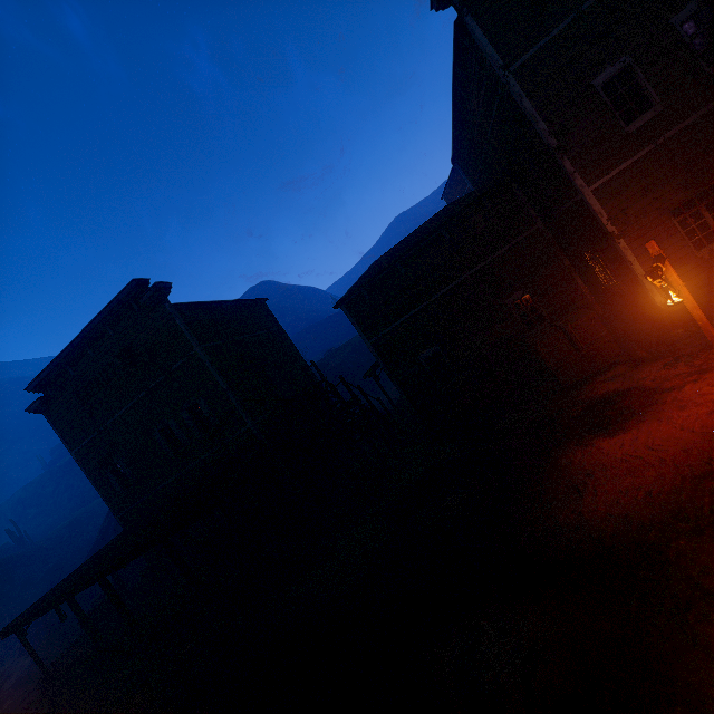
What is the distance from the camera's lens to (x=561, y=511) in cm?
717

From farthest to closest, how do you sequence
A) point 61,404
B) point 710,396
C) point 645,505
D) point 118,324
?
point 61,404
point 118,324
point 710,396
point 645,505

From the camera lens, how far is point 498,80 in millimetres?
10547

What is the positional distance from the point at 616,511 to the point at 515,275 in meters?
9.36

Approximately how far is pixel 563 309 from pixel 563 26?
27.3ft

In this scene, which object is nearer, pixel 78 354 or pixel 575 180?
pixel 575 180

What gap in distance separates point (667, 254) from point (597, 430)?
17.7 ft

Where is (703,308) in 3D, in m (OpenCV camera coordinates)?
(9.69, -1.36, 9.98)

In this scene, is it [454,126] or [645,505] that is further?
[454,126]

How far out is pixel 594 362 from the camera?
37.8 ft

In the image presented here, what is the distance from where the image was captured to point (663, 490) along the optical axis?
617 centimetres

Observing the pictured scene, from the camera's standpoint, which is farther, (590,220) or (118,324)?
(118,324)

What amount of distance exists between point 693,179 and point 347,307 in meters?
11.3

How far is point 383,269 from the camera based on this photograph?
14469 mm

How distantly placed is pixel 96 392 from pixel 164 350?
4705mm

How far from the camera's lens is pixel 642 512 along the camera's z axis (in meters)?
6.04

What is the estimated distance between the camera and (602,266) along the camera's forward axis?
39.4 feet

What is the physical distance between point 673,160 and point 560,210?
10.1 feet

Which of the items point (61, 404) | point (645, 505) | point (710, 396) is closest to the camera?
point (645, 505)

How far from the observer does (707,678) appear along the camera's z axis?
12.4ft

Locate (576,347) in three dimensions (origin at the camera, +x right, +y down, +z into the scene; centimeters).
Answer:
(724, -31, 1179)

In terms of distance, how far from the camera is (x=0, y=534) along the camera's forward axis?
6550 centimetres

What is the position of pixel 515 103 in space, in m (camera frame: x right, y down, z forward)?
(4.62, -7.38, 10.38)
